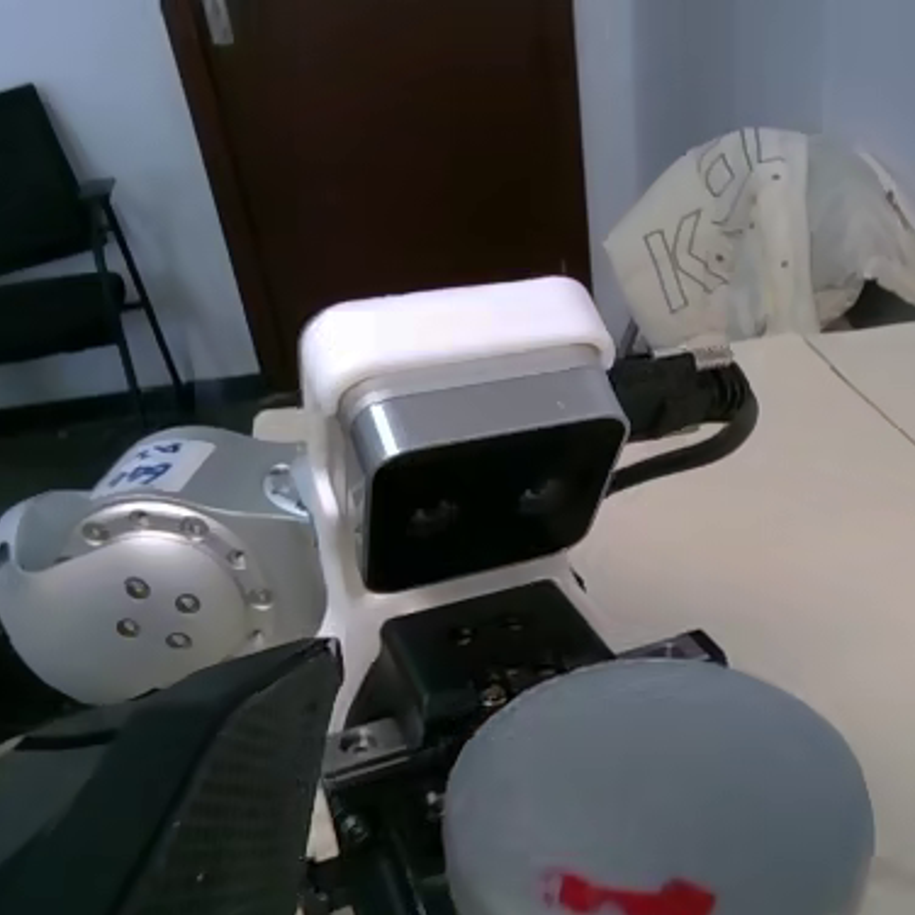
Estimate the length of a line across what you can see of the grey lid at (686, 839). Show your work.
Physical size ~ 4.4 cm
Endpoints: (446, 839), (872, 839)
Apparent size = 872 - 446 = 426 px
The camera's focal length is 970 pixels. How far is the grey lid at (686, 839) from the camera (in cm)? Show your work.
Depth = focal length * physical size / apparent size = 970 * 4.4 / 426 = 10.0 cm
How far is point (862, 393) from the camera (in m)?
0.629
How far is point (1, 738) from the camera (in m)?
0.248
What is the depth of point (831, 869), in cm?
9.3
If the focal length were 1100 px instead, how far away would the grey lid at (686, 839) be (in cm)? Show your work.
Depth = focal length * physical size / apparent size = 1100 * 4.4 / 426 = 11.4 cm
